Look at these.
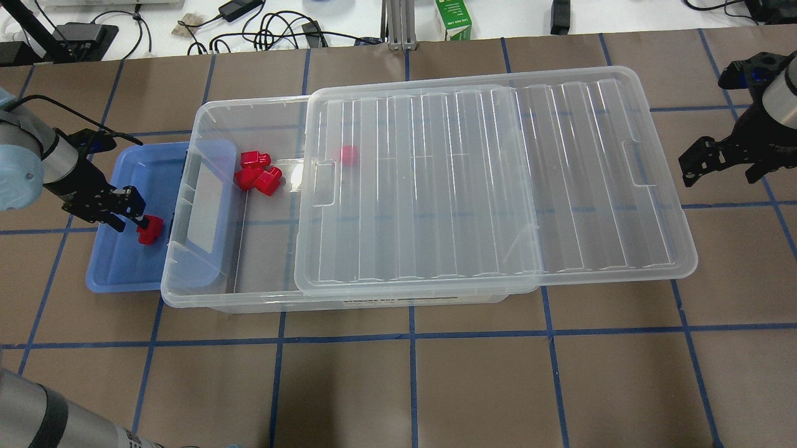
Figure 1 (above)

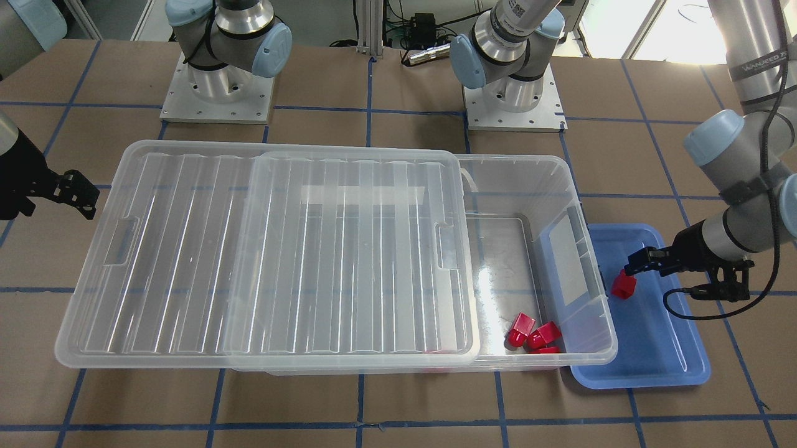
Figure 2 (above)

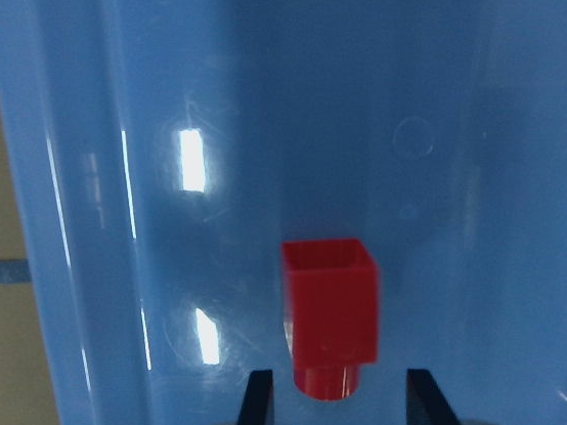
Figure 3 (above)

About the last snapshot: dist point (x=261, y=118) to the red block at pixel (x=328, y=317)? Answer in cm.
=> 7.4 cm
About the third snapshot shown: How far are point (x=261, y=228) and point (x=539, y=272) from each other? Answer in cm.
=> 12.1 cm
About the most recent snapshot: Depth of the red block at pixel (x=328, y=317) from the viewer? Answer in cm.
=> 15.7 cm
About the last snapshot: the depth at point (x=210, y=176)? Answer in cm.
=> 17.5 cm
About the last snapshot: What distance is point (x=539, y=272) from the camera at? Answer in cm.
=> 19.8 cm
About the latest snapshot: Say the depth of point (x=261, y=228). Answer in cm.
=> 18.1 cm
